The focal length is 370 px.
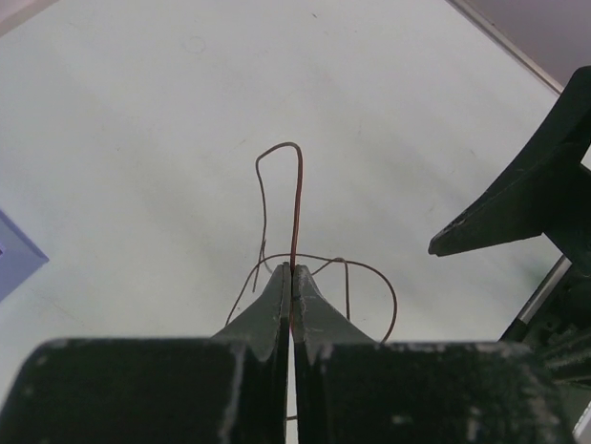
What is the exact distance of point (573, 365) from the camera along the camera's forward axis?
0.16 metres

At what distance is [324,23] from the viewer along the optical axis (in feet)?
1.72

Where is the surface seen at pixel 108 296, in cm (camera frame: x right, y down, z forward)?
(-20.7, 8.3, 41.0)

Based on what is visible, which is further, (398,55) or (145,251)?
(398,55)

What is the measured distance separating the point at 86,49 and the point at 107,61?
0.03 metres

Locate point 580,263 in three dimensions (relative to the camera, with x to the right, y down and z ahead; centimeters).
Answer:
(16.3, 2.4, 21.1)

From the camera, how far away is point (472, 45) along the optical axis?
544 mm

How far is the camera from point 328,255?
17.64 inches

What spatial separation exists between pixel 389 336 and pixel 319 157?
0.23 m

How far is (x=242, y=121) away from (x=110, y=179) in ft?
0.57

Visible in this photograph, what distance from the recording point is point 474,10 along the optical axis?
57.2 centimetres

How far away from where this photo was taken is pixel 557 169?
0.669ft

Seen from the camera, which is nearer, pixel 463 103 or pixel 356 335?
pixel 356 335

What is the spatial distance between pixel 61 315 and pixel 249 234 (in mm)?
222

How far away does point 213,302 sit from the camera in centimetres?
42.1

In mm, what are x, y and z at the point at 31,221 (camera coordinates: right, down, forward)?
(-299, -1, 421)

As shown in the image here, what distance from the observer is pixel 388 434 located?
0.097 ft

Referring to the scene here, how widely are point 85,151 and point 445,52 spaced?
19.81 inches

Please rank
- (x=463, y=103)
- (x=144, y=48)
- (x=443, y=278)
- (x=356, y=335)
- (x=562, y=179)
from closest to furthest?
(x=356, y=335), (x=562, y=179), (x=443, y=278), (x=144, y=48), (x=463, y=103)

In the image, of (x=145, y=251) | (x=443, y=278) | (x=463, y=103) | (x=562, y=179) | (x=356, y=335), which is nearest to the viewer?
(x=356, y=335)

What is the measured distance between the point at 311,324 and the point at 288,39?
0.51 metres

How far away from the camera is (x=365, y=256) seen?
45.2 cm
